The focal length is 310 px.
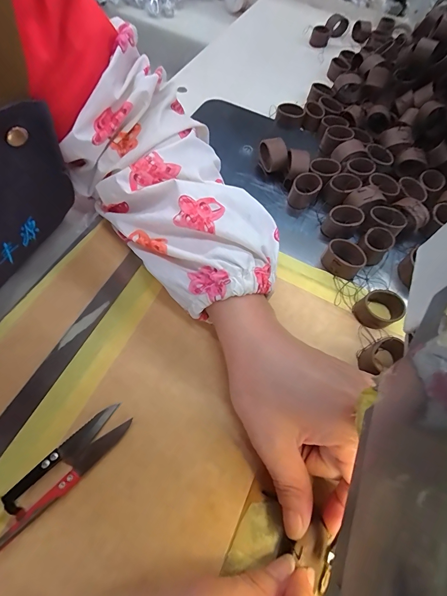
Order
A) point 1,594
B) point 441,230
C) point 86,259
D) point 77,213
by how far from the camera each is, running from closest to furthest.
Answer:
point 441,230
point 1,594
point 86,259
point 77,213

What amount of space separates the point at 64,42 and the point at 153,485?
0.250 m

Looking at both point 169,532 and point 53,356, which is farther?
point 53,356

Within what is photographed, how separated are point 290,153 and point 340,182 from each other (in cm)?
5.4

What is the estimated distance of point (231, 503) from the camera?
17.9 centimetres

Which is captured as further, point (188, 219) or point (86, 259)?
point (86, 259)

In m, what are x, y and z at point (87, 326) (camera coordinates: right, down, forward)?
(-0.095, 0.020, 0.218)

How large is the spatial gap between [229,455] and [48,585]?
0.351ft

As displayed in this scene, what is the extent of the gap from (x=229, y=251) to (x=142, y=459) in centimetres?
13.4

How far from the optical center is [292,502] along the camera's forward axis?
164mm

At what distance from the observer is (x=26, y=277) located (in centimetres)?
23.8

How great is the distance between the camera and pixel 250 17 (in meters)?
0.556

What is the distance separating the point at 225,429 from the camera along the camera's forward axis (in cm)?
19.7

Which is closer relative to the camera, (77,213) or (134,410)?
(134,410)

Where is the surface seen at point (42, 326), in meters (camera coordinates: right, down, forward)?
(-0.124, 0.020, 0.214)

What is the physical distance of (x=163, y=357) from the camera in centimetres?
21.7

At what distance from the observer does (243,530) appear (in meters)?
0.173

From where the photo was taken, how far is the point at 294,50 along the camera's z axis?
49.4 centimetres

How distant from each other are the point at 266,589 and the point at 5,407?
172 millimetres

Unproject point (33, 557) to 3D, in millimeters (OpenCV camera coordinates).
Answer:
(-96, 132, 159)

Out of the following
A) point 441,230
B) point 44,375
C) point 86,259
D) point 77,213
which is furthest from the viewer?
point 77,213

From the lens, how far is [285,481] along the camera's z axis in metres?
0.164
